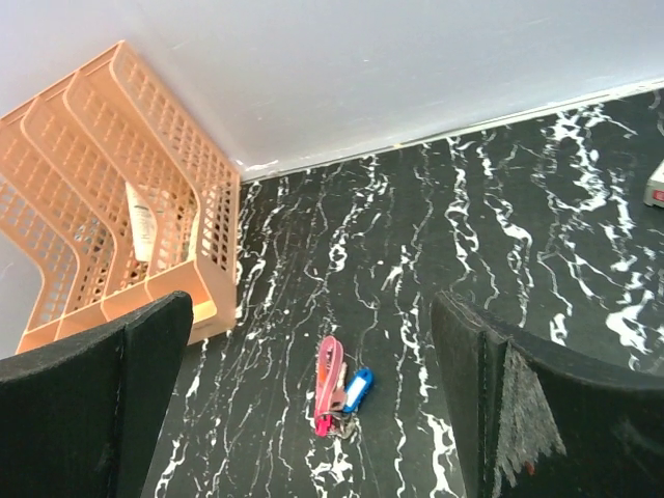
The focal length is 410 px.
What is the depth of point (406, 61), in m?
0.53
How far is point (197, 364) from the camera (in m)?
0.55
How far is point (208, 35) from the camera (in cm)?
54.3
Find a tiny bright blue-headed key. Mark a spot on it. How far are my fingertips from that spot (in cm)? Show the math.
Where the fingertips would meet: at (310, 298), depth ≈ 14.9 cm
Tiny bright blue-headed key: at (358, 389), depth ≈ 41.7 cm
Ahead = object depth - fingertip depth = 41.7 - 14.9 = 26.8 cm
Right of the fingertips ≈ 3.4 cm
Down from the fingertips ≈ 12.3 cm
Distance = √(ahead² + right² + down²) = √(26.8² + 3.4² + 12.3²) = 29.7 cm
